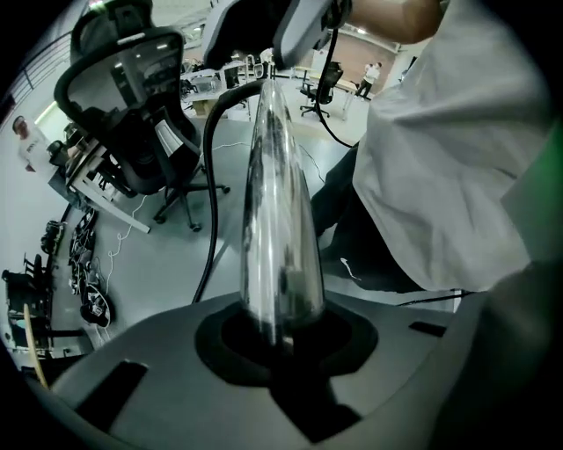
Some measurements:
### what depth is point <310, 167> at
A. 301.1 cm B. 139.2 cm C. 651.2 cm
B. 139.2 cm

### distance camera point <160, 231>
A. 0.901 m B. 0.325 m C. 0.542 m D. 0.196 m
A. 0.901 m

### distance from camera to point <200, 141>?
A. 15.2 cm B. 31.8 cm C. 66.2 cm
C. 66.2 cm

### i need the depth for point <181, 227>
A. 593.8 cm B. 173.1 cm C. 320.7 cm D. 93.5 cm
D. 93.5 cm

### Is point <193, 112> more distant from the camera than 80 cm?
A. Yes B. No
A. Yes

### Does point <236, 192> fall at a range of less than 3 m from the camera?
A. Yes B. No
A. Yes

